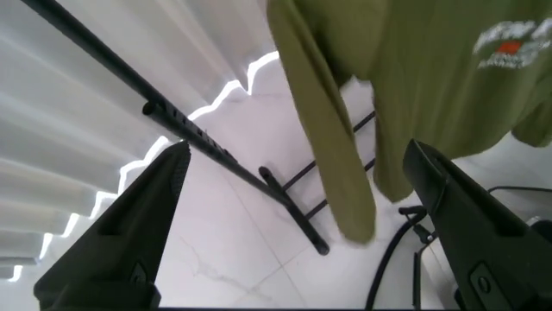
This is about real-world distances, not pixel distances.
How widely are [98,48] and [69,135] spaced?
3.110 feet

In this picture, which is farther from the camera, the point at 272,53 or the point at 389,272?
the point at 272,53

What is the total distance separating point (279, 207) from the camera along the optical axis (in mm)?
1073

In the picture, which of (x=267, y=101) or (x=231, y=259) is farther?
(x=267, y=101)

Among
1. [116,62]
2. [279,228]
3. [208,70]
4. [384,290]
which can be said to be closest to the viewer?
[116,62]

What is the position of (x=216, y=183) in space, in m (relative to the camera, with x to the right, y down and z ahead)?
(-0.244, 0.118, 1.198)

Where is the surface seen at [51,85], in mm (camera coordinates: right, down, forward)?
(-722, -230, 898)

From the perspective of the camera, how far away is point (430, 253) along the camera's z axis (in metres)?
0.649

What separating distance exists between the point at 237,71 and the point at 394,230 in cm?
91.9

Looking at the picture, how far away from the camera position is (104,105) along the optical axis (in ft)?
3.447

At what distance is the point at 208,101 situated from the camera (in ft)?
4.392

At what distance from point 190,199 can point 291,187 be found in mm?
449

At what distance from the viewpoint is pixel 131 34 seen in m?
0.951

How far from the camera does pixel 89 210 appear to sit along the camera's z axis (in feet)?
4.303

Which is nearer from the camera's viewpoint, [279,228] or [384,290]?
[384,290]

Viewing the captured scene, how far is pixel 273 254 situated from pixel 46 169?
92.0 centimetres

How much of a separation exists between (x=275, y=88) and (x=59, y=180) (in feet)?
3.260

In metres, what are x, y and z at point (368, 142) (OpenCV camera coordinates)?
(0.359, -0.048, 1.052)

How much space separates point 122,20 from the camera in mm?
904

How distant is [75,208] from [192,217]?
56.3 cm

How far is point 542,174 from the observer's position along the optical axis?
2.715 feet

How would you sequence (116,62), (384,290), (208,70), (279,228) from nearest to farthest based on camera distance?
(116,62)
(384,290)
(279,228)
(208,70)

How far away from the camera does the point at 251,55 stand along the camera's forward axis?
4.293ft
